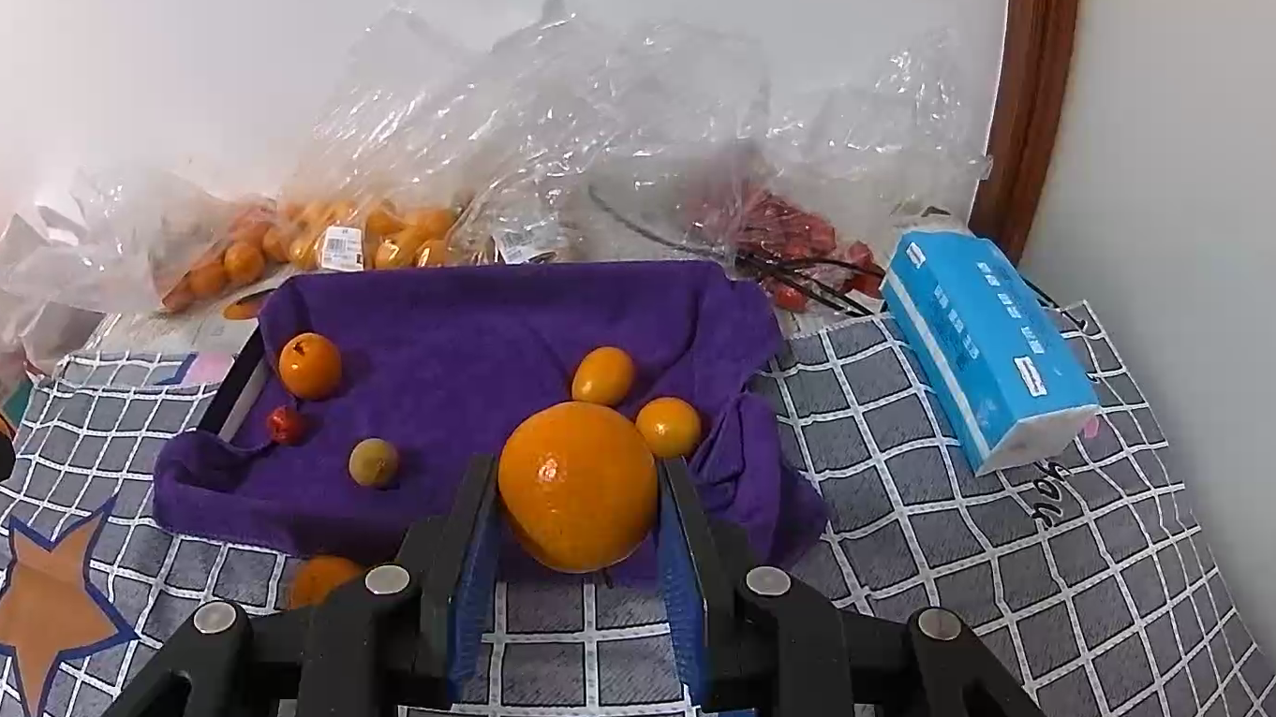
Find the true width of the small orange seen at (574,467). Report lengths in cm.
2.9 cm
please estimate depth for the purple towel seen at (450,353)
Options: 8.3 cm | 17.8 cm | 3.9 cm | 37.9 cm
37.9 cm
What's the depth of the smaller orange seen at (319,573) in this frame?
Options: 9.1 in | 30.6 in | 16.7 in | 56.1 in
9.1 in
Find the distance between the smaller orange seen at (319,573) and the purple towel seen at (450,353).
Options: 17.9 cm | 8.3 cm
17.9 cm
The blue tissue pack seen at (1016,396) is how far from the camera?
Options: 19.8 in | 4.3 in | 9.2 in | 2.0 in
9.2 in
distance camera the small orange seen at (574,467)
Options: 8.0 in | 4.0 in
4.0 in
